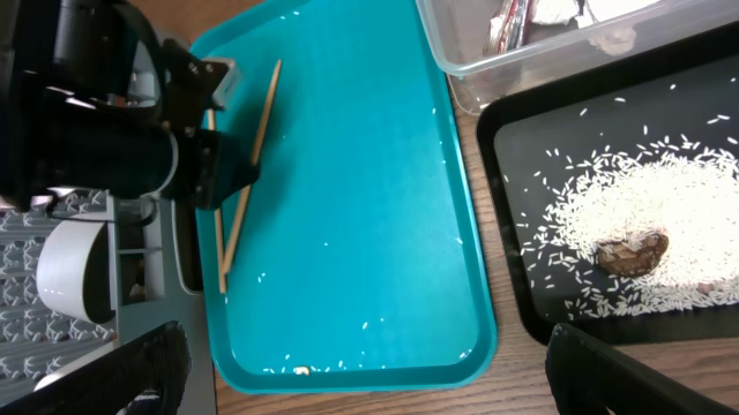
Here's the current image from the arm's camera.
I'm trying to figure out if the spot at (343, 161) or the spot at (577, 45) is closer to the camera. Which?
the spot at (577, 45)
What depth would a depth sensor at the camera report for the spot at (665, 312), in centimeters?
26.4 cm
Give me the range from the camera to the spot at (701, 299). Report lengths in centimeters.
25.6 cm
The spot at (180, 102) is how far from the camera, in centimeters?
30.4 cm
